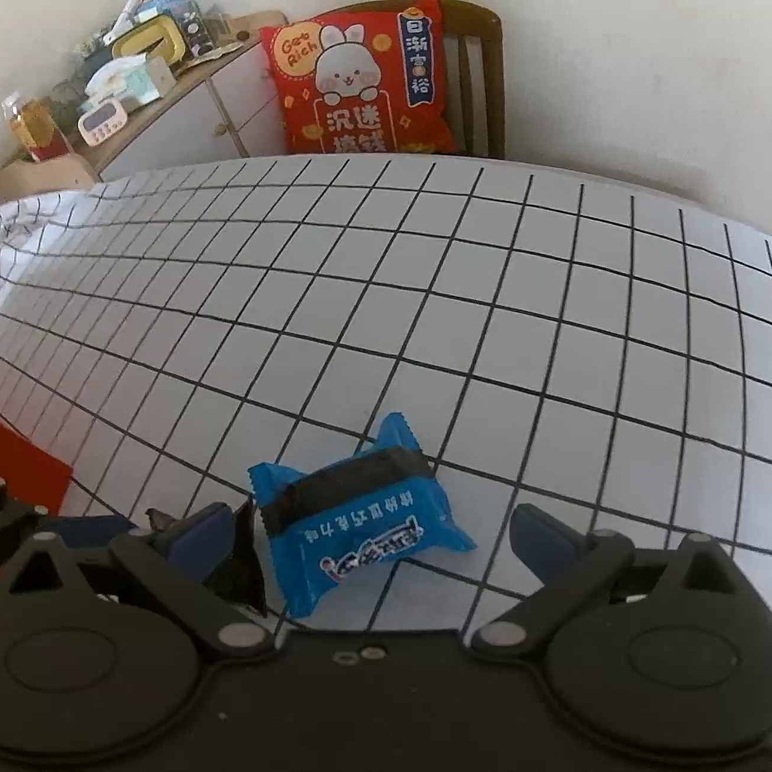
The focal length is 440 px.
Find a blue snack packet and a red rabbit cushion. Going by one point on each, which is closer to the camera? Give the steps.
Blue snack packet: at (363, 517), depth ≈ 15.6 cm
Red rabbit cushion: at (360, 84), depth ≈ 65.4 cm
Depths: 15.6 < 65.4
Answer: blue snack packet
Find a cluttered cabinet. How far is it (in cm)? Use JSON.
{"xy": [146, 89], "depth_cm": 50.8}
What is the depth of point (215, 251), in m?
0.310
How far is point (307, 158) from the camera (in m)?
0.346
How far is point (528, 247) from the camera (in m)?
0.245
